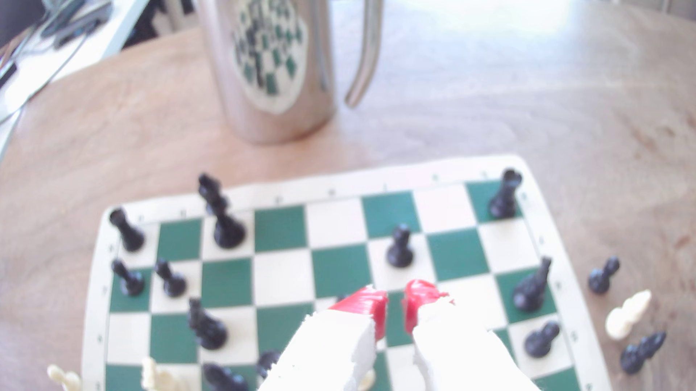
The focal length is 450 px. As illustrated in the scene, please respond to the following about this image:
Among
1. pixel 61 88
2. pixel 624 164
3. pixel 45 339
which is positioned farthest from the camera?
pixel 61 88

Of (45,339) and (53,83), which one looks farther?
(53,83)

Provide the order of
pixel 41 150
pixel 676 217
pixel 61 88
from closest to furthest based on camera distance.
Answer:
pixel 676 217
pixel 41 150
pixel 61 88

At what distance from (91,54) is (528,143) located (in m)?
0.577

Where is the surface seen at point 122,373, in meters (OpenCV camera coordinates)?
(-0.159, 0.111, 0.231)

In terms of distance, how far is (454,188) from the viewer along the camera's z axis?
12.55 inches

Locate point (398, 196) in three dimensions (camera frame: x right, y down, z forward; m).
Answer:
(0.023, -0.006, 0.316)

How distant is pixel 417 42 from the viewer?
0.438 meters

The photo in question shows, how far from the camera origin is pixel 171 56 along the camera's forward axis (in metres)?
0.445

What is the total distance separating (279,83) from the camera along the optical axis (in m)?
0.306

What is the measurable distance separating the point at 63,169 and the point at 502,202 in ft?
1.311

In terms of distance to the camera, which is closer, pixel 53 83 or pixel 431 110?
pixel 431 110

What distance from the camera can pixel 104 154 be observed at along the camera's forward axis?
13.94 inches

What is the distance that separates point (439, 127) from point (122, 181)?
0.899 ft

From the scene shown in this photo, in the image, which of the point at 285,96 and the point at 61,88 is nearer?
the point at 285,96

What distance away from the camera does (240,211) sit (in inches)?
12.25

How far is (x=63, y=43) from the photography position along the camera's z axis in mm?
544

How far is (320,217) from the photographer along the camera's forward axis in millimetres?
307

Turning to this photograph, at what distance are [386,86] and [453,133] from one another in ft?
0.263

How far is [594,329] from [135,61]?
540 mm

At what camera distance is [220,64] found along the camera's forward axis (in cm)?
29.5

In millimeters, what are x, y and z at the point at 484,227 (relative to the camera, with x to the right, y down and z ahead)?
(81, 16, 298)

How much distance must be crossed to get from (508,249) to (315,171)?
0.494 ft
